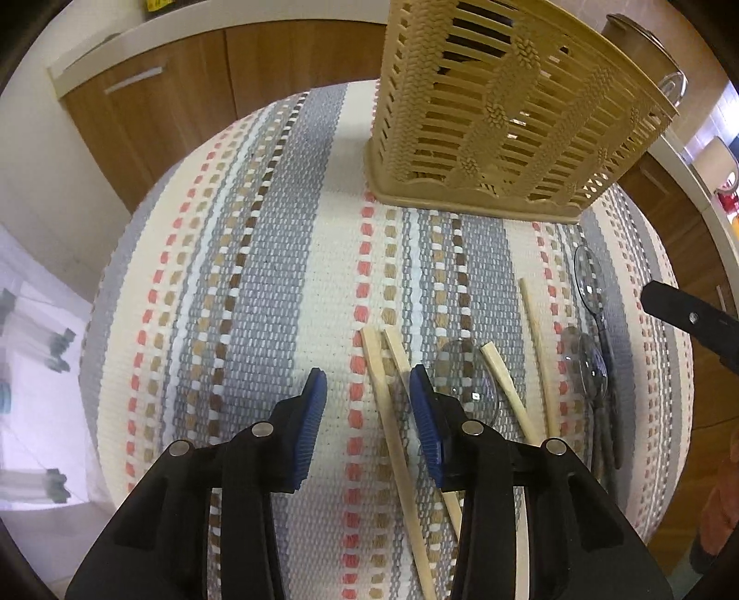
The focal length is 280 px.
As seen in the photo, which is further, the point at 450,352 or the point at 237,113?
the point at 237,113

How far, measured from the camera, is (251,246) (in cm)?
15.1

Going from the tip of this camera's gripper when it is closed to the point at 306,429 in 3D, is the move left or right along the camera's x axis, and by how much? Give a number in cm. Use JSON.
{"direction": "left", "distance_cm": 2.0}

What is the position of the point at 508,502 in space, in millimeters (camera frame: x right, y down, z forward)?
(32, 46, 49)

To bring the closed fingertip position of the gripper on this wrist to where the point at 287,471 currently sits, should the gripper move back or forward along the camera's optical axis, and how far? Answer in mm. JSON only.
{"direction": "back", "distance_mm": 66}

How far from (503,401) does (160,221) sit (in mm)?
243

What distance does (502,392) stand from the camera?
0.137 metres

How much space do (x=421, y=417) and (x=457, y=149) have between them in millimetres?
131

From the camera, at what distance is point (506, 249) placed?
0.558 feet

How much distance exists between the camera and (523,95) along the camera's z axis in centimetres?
8.9

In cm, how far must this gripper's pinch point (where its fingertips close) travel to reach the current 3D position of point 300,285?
5.9

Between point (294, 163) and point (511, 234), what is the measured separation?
0.160 metres

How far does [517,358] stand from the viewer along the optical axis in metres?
0.144

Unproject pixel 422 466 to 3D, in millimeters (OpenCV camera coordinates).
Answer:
(26, 77, 120)

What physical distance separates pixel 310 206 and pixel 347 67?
27.8 cm

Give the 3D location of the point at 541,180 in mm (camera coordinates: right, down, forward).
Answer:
(110, -80, 144)

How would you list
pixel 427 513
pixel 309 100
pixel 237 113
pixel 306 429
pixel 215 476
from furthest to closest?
pixel 237 113, pixel 309 100, pixel 427 513, pixel 306 429, pixel 215 476

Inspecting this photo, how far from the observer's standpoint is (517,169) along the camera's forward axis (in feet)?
0.449

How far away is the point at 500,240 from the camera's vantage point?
0.172 m

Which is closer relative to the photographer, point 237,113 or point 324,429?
point 324,429

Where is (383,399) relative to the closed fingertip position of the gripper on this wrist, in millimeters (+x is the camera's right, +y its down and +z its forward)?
(7, 9, -2)

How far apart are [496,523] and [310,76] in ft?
1.485

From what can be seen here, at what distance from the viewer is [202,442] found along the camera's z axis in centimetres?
11.1

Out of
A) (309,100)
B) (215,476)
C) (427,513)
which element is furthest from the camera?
(309,100)

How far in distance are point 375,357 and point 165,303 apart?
0.123m

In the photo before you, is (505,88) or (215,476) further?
(505,88)

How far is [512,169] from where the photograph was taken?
0.138 m
